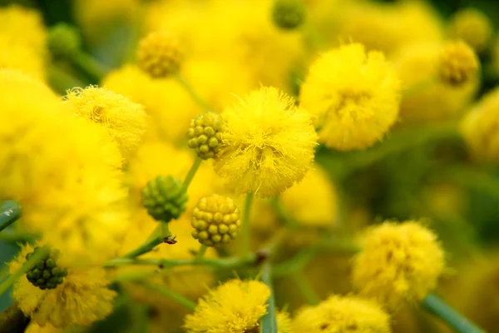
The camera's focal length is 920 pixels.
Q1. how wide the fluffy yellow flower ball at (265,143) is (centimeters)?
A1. 1.2 centimetres

